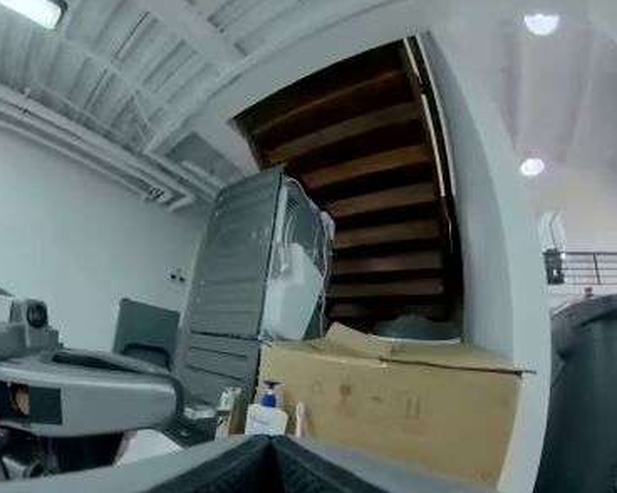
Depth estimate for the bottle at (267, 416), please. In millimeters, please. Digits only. 410
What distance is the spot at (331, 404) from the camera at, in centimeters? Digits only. 41.8
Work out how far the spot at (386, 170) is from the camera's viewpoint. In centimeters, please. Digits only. 182.6
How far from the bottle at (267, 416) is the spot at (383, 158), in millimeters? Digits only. 1841
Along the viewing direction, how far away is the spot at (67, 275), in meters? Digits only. 1.600
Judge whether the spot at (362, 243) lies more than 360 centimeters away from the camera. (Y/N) N
